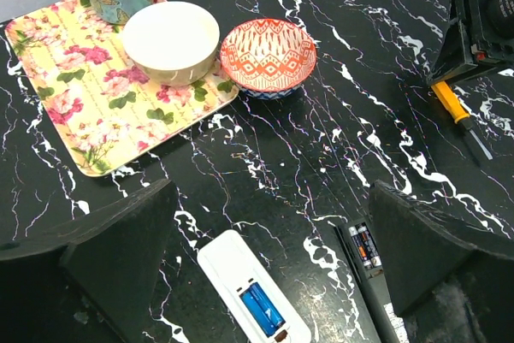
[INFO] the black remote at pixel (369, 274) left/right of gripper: Right
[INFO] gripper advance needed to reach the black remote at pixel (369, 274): 3.6 cm
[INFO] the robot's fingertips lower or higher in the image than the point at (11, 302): Higher
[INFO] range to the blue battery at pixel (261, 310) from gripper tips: 20.9 cm
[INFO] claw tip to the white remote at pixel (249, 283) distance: 20.6 cm
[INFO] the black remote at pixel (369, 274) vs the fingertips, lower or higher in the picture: Lower
